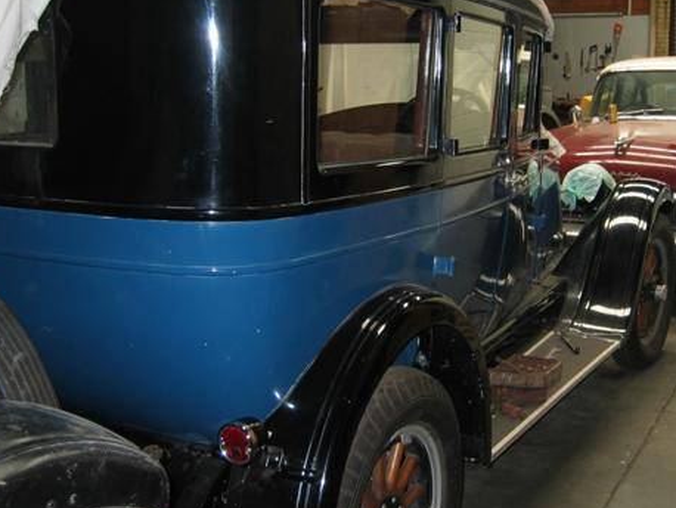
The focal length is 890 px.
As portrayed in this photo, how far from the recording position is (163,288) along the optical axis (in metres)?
2.11

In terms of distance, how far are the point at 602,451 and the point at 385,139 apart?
204cm

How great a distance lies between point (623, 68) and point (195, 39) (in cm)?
616

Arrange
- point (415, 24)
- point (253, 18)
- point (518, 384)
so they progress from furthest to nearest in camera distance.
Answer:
point (518, 384), point (415, 24), point (253, 18)

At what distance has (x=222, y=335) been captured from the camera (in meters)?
2.11

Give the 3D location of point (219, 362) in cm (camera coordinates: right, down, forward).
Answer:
(-28, 26, 213)

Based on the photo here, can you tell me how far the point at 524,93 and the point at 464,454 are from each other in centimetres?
172

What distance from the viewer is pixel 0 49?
6.69 feet

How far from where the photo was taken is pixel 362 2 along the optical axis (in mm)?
2486

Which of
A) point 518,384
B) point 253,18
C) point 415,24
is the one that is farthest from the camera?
point 518,384

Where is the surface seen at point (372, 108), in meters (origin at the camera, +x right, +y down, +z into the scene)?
(0.11, -0.45, 2.73)

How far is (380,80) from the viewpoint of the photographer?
2770 millimetres

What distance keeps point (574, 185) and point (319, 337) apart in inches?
128

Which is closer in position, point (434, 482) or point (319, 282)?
point (319, 282)

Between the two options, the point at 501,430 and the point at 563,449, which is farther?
the point at 563,449

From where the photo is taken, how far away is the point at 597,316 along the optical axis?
14.1ft

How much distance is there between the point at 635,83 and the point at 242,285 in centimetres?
610

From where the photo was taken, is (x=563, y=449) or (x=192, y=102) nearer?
(x=192, y=102)

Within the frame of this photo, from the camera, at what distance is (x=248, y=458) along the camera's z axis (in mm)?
2131

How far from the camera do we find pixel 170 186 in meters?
2.07

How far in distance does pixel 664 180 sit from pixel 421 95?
142 inches

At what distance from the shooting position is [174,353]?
2157 mm

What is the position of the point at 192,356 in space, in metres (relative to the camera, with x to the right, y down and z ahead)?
(-0.35, 0.24, 2.14)
